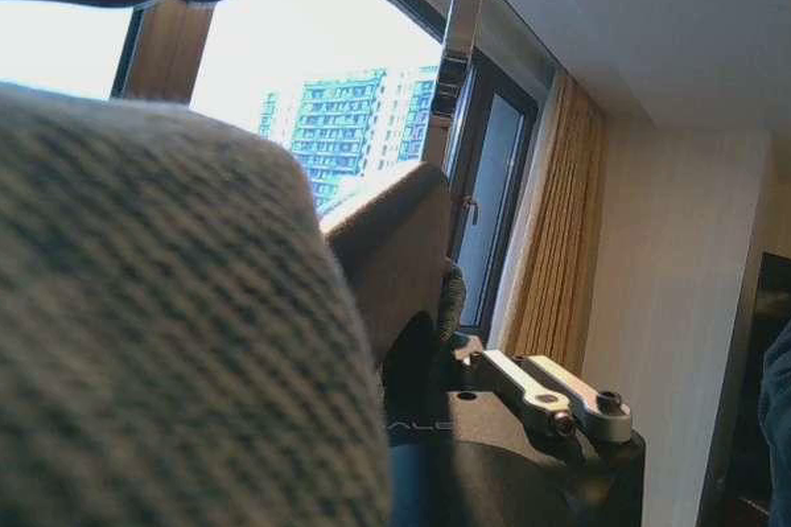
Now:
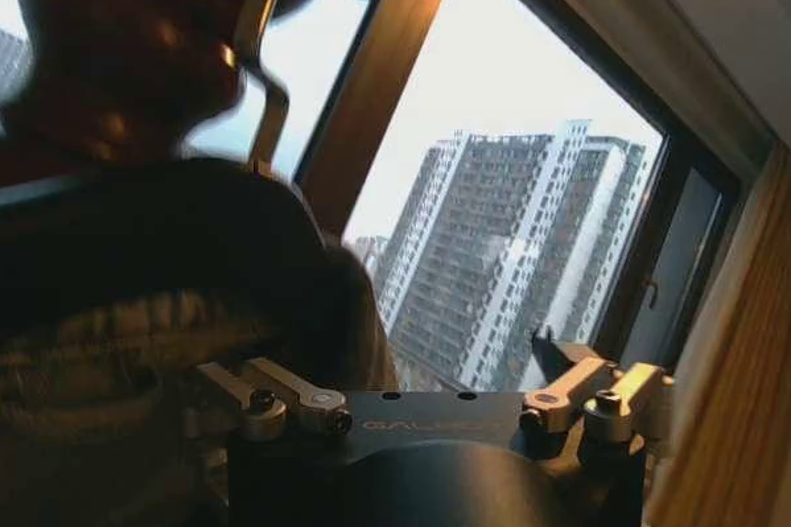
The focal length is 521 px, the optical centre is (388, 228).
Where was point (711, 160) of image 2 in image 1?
[511, 85]
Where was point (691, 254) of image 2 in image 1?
[503, 171]
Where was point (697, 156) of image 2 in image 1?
[498, 83]
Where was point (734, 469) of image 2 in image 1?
[551, 344]
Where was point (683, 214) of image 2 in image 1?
[493, 136]
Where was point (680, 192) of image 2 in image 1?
[488, 116]
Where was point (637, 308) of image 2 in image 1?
[463, 225]
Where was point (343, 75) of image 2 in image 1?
[134, 31]
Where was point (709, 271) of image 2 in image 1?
[520, 184]
